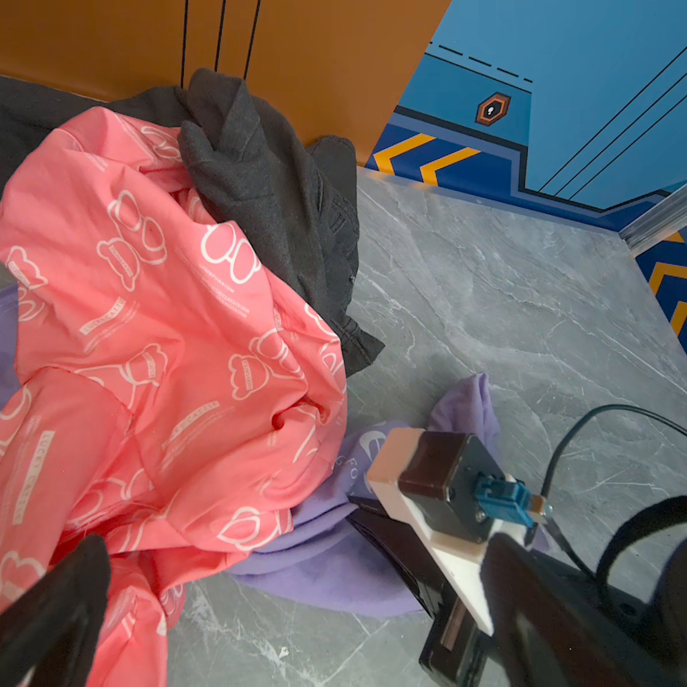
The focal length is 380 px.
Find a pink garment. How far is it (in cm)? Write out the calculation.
Position in the image: (166, 433)
Opposite edges: (22, 386), (342, 432)
Size in the image = √((342 - 22)² + (432 - 386)²) = 323 px
Real size ≈ 19.3 cm
Distance from the camera = focal length · real size / size in the image = 380 · 19.3 / 323 = 22.7 cm
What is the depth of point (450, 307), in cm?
49.8
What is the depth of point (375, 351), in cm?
33.1
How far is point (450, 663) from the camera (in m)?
0.175
